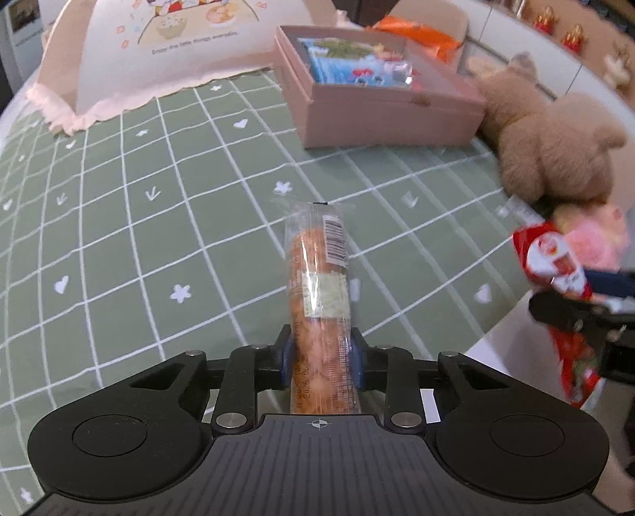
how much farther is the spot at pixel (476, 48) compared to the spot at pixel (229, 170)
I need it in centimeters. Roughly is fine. 59 cm
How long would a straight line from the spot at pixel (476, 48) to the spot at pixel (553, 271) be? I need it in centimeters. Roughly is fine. 119 cm
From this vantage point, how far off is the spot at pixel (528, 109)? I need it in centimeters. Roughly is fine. 23 cm
